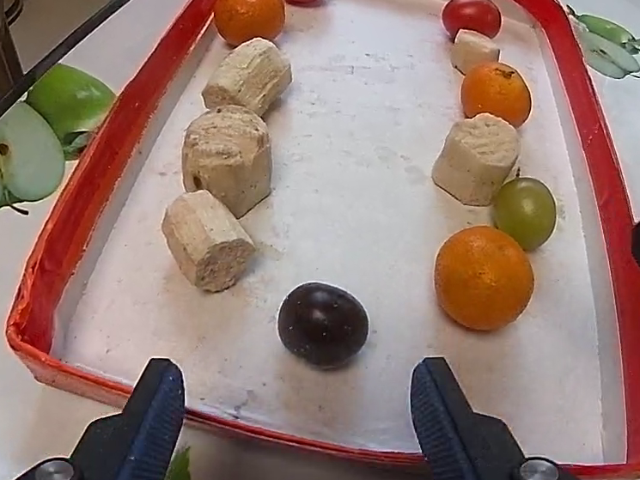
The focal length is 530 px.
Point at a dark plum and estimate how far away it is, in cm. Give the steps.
Location: (324, 325)
Opposite edges: (282, 301), (361, 348)
Apparent size = sqrt((361 - 282)^2 + (348 - 301)^2) = 92 px
Real size: about 2.8 cm
Distance = focal length * real size / apparent size = 530 * 2.8 / 92 = 16.1 cm
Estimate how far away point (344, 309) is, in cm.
15.6
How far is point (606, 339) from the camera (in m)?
0.178
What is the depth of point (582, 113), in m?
0.236
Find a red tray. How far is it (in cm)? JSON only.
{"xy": [606, 150], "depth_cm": 20.9}
